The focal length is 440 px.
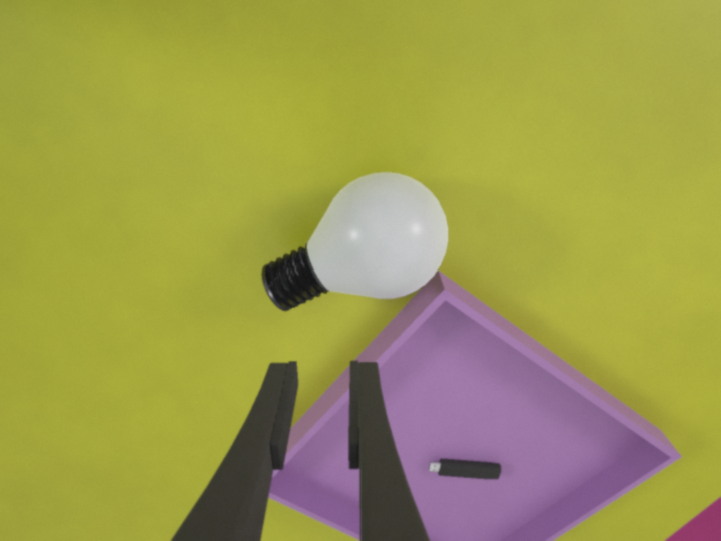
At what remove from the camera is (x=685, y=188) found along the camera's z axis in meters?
0.220

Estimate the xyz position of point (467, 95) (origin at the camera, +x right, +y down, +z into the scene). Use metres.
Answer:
(0.049, -0.081, 0.201)

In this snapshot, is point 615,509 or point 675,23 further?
point 615,509

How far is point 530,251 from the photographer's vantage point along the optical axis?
0.236 meters

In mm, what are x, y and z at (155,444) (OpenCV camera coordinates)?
(-142, 120, 301)

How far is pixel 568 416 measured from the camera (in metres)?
0.284

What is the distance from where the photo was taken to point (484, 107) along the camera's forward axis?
0.667ft

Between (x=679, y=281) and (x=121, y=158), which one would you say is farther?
(x=679, y=281)

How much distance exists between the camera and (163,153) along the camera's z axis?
21.3 centimetres

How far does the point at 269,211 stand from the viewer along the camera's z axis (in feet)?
0.742

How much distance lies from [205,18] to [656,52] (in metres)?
0.198

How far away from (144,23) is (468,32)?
14.0 centimetres

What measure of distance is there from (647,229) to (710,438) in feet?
0.573

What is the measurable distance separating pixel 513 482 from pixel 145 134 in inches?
12.65

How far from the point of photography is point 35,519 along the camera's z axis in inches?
13.29

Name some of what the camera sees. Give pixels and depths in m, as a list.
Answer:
- plug (466, 469): 0.297 m
- tray (475, 419): 0.286 m
- bulb (366, 244): 0.175 m

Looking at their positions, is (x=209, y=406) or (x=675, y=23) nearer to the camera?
(x=675, y=23)

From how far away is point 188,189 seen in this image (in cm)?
22.1
